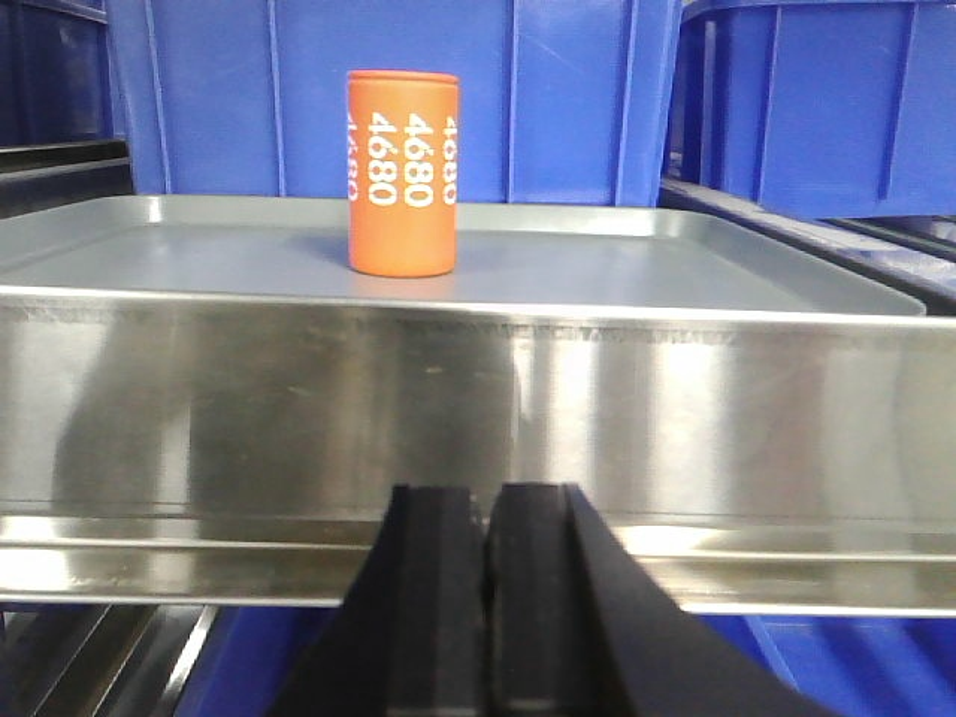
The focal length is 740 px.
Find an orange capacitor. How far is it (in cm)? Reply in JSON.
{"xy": [404, 112], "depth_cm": 29.3}
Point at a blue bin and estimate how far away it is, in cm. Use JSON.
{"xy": [814, 111], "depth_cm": 58.4}
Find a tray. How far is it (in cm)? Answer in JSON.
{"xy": [117, 242], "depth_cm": 37.8}
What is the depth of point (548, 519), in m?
0.102
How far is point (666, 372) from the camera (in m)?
0.214
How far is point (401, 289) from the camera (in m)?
0.300
